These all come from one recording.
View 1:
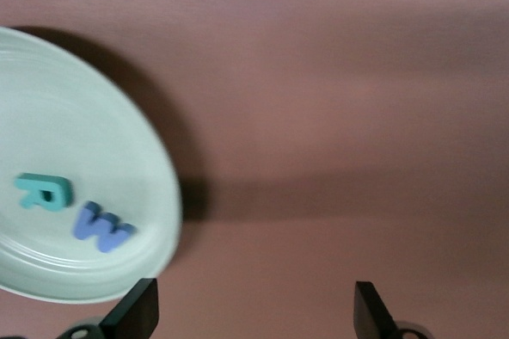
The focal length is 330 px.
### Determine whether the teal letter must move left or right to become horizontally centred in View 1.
Right.

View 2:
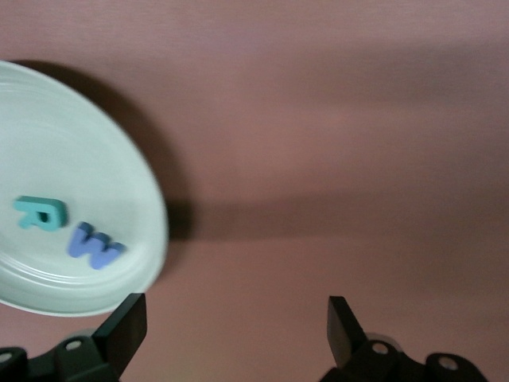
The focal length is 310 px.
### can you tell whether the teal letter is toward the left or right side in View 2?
Left.

